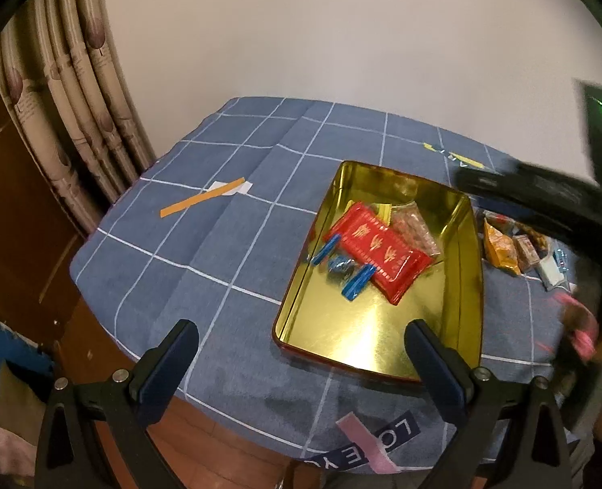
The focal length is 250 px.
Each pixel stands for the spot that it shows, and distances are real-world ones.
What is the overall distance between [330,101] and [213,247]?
0.455 m

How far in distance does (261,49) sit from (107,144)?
65.5cm

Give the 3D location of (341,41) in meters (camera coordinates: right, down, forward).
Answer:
(0.084, -0.430, 0.390)

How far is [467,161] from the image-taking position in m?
0.389

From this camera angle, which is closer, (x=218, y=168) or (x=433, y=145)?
(x=218, y=168)

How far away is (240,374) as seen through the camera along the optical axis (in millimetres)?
200

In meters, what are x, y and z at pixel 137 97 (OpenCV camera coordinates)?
(-0.597, -0.544, 0.647)

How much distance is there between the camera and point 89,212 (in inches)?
26.59

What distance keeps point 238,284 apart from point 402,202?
0.764 feet

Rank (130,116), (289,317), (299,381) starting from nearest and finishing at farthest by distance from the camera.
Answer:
(299,381) → (289,317) → (130,116)

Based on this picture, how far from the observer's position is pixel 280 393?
19.0 cm

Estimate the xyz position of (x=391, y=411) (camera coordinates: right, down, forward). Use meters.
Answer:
(0.080, 0.145, 0.171)

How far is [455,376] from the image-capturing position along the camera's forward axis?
6.2cm

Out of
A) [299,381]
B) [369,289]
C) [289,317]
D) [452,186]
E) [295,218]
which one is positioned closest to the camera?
[299,381]

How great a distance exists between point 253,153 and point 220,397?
0.362 meters

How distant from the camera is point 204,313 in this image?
0.234 metres

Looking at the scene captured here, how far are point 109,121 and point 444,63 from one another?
102.6 cm

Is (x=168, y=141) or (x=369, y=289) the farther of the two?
(x=168, y=141)

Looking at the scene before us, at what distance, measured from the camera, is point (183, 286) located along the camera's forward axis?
24.9cm

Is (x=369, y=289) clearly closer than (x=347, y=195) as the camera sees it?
Yes

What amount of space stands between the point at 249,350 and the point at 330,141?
36.0cm

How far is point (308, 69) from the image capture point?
46.9 cm

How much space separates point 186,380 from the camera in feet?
0.637
